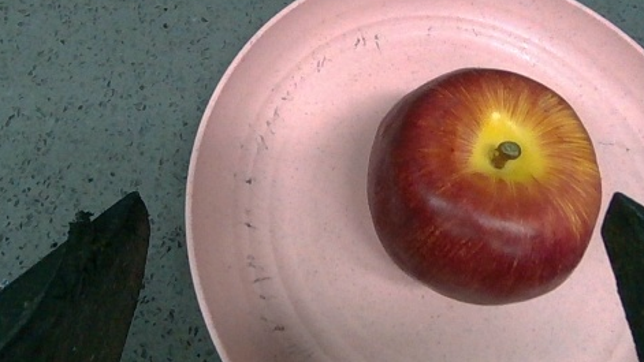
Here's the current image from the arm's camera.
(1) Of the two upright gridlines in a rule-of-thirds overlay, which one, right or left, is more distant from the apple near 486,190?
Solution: Left
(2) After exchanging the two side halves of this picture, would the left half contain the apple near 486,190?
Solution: Yes
